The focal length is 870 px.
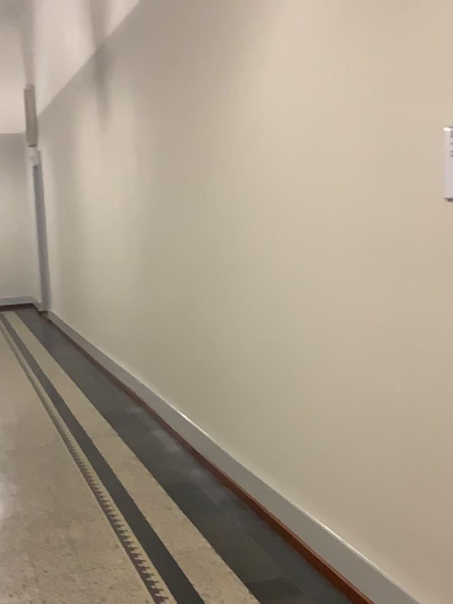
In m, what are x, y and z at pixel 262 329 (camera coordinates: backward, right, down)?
(-4.17, 0.17, 0.13)

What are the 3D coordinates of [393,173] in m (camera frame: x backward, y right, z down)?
(-2.96, 0.56, -0.43)

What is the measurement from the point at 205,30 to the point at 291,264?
5.65 feet

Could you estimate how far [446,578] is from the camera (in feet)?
9.11

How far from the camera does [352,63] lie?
10.5ft

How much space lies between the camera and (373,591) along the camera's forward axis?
3.24 m

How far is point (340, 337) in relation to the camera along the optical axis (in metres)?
3.41

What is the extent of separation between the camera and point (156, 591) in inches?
138

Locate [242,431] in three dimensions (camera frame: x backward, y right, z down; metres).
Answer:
(-4.56, 0.08, 0.68)

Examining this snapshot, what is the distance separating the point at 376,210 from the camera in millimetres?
3078

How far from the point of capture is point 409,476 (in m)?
2.97

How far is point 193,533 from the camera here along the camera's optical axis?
410 cm

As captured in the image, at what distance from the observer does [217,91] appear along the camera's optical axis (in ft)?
15.3
